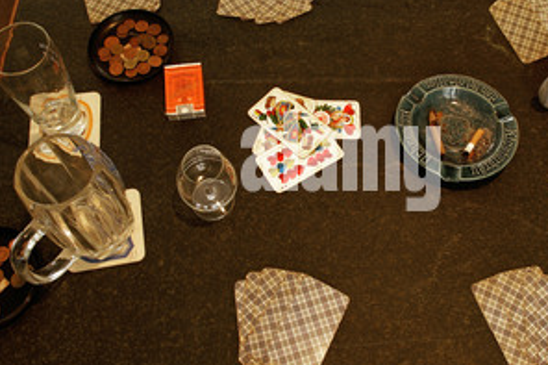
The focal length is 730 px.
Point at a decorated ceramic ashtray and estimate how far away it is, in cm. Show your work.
Location: (458, 128)
Endpoints: (398, 104), (515, 151)
Apparent span = sqrt((515 - 398)^2 + (151 - 104)^2) = 126 px
Actual span: about 16.1 cm
Distance from the camera = focal length * actual span / apparent span = 730 * 16.1 / 126 = 93.3 cm
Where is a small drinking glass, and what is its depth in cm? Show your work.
Location: (36, 76)
Endpoints: (2, 28), (74, 134)
Apparent span = sqrt((74 - 2)^2 + (134 - 28)^2) = 128 px
Actual span: about 16.0 cm
Distance from the camera = focal length * actual span / apparent span = 730 * 16.0 / 128 = 91.2 cm
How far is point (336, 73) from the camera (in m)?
0.995
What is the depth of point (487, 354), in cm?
83.3
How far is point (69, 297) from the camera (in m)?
0.852
